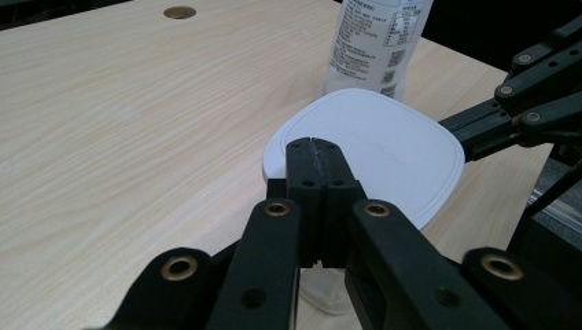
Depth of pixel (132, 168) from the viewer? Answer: 25.8 centimeters.
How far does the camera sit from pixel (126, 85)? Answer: 33.3 centimeters.
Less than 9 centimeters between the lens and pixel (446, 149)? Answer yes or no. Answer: No.
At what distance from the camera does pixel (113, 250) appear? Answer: 20.9 centimeters.
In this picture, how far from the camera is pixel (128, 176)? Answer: 25.2 centimeters.
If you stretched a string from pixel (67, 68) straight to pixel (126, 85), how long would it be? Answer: 8.2 centimeters.
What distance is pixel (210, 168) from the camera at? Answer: 26.5 centimeters.
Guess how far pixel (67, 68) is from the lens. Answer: 34.6 centimeters.
